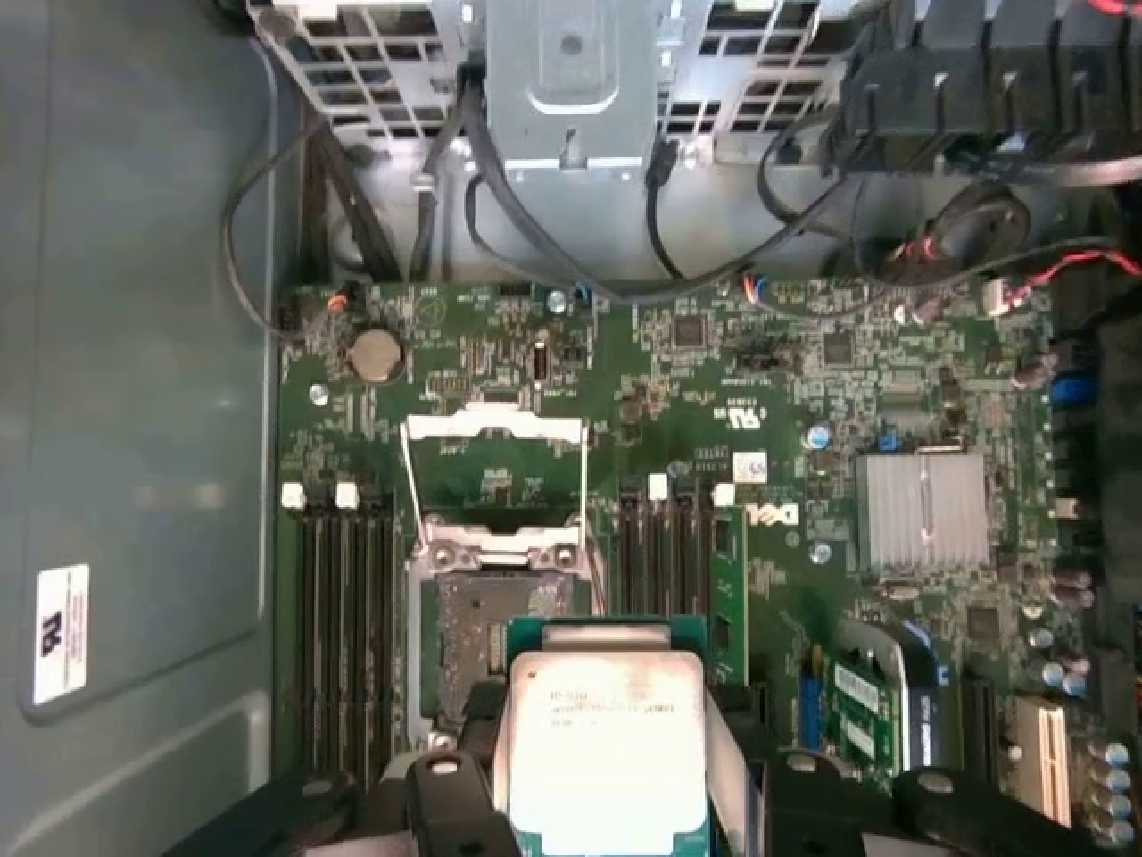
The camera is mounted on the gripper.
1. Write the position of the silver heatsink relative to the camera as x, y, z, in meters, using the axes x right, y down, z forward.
0.132, 0.024, 0.261
